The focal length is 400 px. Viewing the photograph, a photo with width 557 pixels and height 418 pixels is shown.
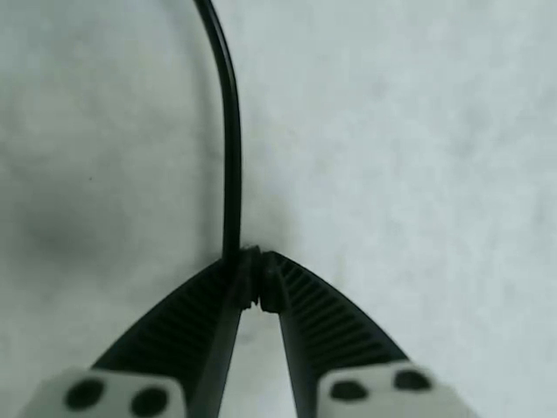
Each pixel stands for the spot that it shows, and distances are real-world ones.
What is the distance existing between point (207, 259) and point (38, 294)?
0.057 m

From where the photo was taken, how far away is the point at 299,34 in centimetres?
10.3

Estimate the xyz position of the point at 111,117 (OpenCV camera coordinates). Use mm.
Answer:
(-46, -25, 110)

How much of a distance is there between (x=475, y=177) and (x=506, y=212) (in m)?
0.016

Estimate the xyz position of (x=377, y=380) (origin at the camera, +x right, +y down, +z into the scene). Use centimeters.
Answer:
(1.9, 3.2, 7.6)

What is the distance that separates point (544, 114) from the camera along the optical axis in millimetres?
111

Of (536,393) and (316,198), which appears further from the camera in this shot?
(536,393)

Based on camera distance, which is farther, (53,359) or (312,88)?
(53,359)

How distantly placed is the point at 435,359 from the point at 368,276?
41mm

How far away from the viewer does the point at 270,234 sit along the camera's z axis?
122 mm

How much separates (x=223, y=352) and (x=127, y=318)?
48 millimetres

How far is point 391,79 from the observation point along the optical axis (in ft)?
0.351

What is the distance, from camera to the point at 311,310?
0.332 ft

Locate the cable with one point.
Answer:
[231,157]

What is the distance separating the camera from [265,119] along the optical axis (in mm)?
110

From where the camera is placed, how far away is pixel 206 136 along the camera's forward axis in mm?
112

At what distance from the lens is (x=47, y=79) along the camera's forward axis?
10.6 centimetres
